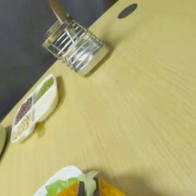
depth from camera for the brown utensil handle at (55, 5)
[inches] Just the number.
11.6

I need to know: is pixel (24, 63) over 13 in from the camera? Reply YES or NO.
YES

How far is pixel (93, 4) from me, looking through this camera in inches? Just the number.
24.5

the depth at pixel (78, 21) in inches? Just the number.
25.9

Work out how far pixel (158, 122) is from the camera's viewpoint. [inches] Just the number.
7.4

What is the distance between the camera and pixel (182, 37) in inches? Just the number.
9.3

Tell me the distance from the viewpoint to pixel (128, 108). [inches] Just the number.
9.2

